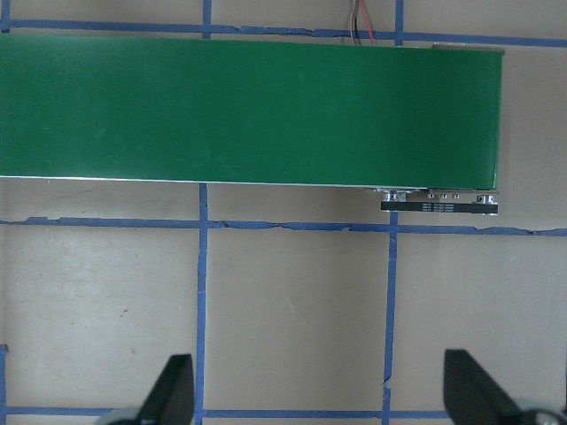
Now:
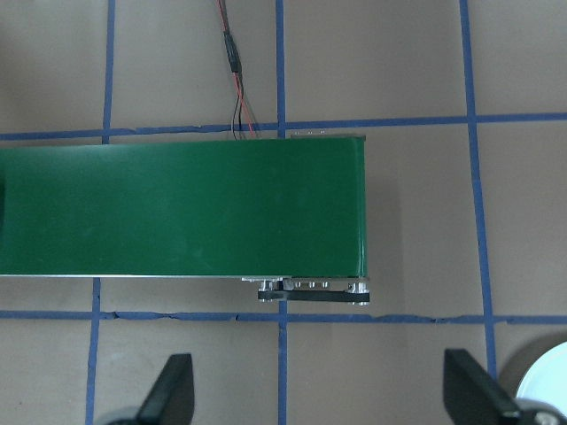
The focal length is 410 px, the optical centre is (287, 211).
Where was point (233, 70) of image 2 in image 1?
out of view
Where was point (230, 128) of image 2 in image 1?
[348, 34]
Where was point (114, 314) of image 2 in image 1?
[223, 223]
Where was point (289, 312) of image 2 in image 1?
[399, 223]
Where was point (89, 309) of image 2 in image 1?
[197, 218]
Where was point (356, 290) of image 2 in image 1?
[486, 203]
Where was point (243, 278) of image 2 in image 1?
[381, 188]
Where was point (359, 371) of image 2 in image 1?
[461, 277]
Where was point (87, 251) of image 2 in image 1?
[219, 156]
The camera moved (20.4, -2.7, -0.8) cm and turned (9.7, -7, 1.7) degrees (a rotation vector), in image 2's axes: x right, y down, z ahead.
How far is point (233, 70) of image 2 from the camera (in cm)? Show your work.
Match in image 1: out of view, so can't triangulate
Depth by eye ≈ 54.0 cm
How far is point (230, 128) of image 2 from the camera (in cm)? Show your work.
Match in image 1: (348, 34)
Lens distortion: small
With the camera's turn undone = (348, 34) rotated by (-9.7, 7, -1.7) degrees = (391, 106)
Parallax in x = 391 - 230 = 161 px
Pixels from centre = 391 - 287 = 104 px
Depth = (focal length · move right - pixels from centre · move ahead) / parallax = (410 · 20.4 - 104 · (-0.8)) / 161 = (8364 - (-83.2)) / 161 = 8447.2 / 161 = 52.5 cm
